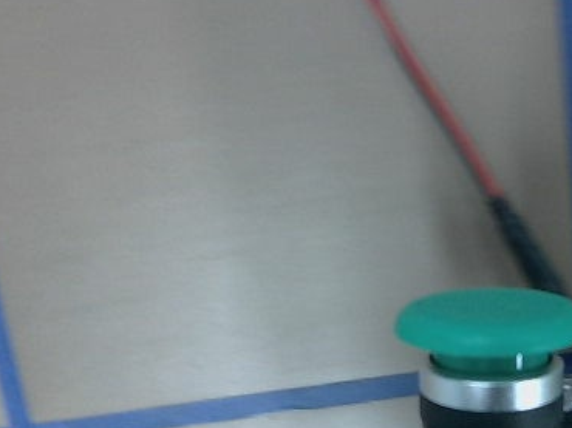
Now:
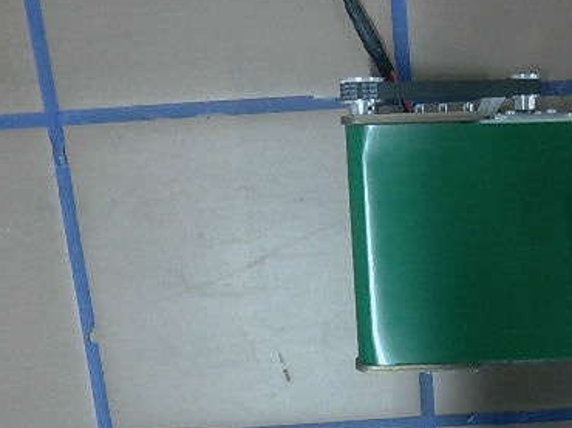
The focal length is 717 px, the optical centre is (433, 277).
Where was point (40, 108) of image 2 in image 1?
[4, 424]
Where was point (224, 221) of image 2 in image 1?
out of view
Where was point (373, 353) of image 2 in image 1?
out of view
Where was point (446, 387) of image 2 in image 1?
out of view
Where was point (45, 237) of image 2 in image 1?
out of view
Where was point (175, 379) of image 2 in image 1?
out of view
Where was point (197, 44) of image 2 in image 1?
[244, 304]
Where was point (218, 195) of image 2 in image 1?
out of view
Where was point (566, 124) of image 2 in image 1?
out of view
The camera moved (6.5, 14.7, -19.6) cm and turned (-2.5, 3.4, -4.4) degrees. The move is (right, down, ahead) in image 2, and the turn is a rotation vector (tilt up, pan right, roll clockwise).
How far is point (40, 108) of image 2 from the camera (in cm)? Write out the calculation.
In image 1: (4, 424)
Lens distortion: small
Without the rotation = (4, 424) rotated by (2.5, -3.4, 4.4) degrees = (-62, 361)
Parallax in y = 361 - 108 = 253 px
Pixels from centre = 361 - 277 = 84 px
Depth = (focal length · move down - pixels from centre · move ahead) / parallax = (717 · 14.7 - 84 · (-19.6)) / 253 = (10539.9 - (-1646.4)) / 253 = 12186.3 / 253 = 48.2 cm
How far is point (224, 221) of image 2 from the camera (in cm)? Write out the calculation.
In image 1: out of view, so can't triangulate
Depth ≈ 50.3 cm
